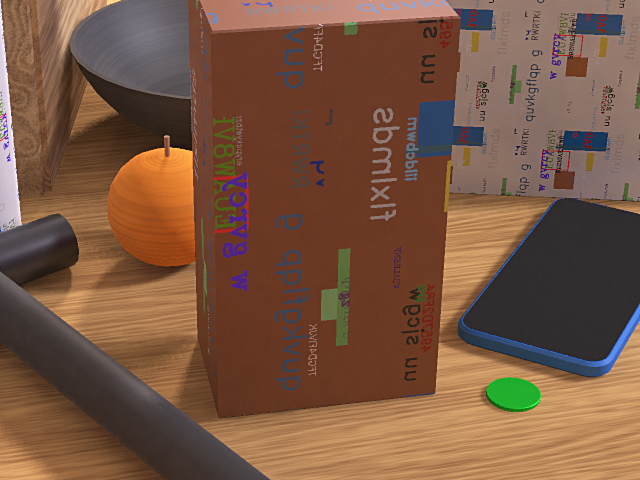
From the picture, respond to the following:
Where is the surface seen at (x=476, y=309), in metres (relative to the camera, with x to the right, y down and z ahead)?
(0.072, 0.032, 0.667)

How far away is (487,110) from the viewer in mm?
761

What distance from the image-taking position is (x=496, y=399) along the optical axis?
0.616 metres

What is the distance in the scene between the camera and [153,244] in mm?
685

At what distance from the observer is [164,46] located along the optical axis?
2.962ft

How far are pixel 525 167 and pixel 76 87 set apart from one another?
27.5 centimetres

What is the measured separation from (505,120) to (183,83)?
228mm

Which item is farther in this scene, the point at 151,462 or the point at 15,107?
the point at 15,107

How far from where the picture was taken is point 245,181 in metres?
0.552

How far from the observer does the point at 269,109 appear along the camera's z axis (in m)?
0.540

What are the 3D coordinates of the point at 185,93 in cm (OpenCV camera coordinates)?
(-8.2, -8.9, 88.7)

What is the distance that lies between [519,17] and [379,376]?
0.224 m

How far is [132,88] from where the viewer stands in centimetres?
77.2

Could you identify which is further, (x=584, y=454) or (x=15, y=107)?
(x=15, y=107)

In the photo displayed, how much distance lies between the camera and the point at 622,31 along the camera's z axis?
0.735 m

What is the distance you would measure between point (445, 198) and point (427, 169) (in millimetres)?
16

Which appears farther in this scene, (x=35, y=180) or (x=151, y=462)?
(x=35, y=180)
